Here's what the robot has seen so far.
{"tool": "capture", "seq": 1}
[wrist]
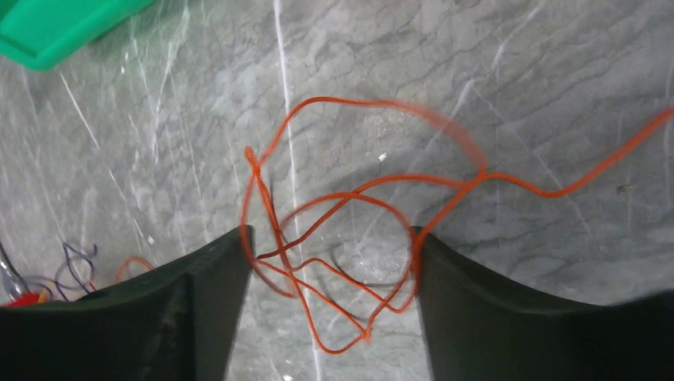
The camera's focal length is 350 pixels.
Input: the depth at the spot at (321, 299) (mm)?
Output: 193 mm
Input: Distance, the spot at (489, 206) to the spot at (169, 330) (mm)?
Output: 116 mm
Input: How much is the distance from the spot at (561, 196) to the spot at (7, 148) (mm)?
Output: 455 mm
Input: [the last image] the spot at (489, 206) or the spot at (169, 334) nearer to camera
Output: The spot at (169, 334)
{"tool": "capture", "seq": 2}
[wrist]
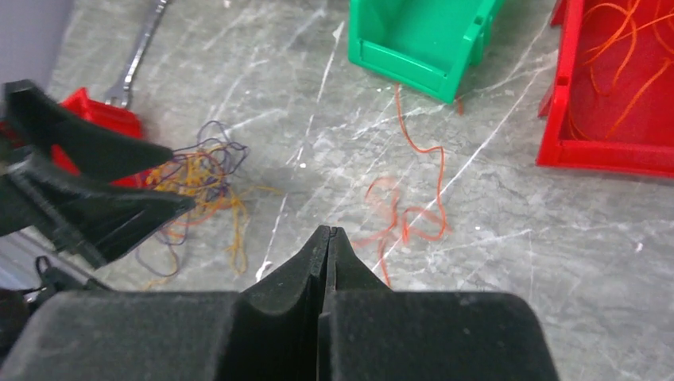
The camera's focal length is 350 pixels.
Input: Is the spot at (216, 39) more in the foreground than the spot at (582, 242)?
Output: No
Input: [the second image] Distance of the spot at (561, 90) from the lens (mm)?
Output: 251 mm
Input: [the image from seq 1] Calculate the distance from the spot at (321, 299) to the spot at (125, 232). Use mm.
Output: 183 mm
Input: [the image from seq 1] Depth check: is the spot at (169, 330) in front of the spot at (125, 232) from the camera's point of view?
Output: Yes
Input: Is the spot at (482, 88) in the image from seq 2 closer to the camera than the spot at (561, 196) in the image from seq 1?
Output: No
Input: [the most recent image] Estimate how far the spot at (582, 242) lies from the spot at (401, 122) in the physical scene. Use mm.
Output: 203 mm
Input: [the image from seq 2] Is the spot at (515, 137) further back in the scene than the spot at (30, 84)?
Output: Yes
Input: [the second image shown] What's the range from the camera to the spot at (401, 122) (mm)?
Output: 370 mm
